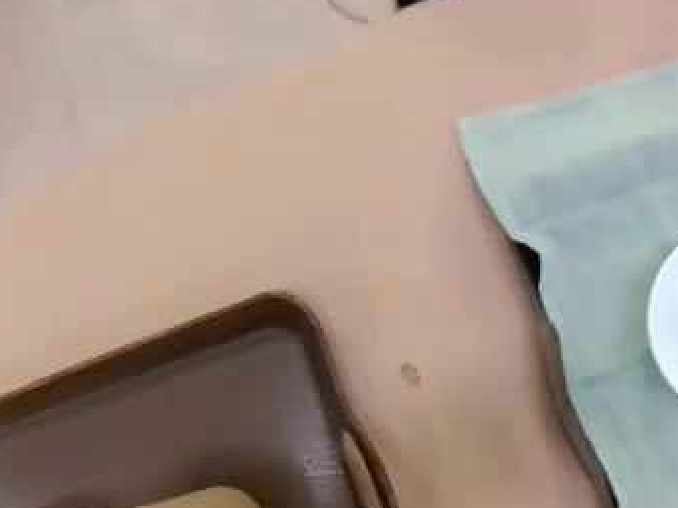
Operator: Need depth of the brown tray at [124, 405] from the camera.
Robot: Approximately 48.3 centimeters.
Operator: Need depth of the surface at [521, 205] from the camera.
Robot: Approximately 45.3 centimeters.
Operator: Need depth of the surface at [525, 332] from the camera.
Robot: Approximately 46.1 centimeters.
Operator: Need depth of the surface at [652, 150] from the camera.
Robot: Approximately 44.5 centimeters.
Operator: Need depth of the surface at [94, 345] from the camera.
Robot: Approximately 49.2 centimeters.
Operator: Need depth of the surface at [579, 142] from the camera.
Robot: Approximately 45.9 centimeters.
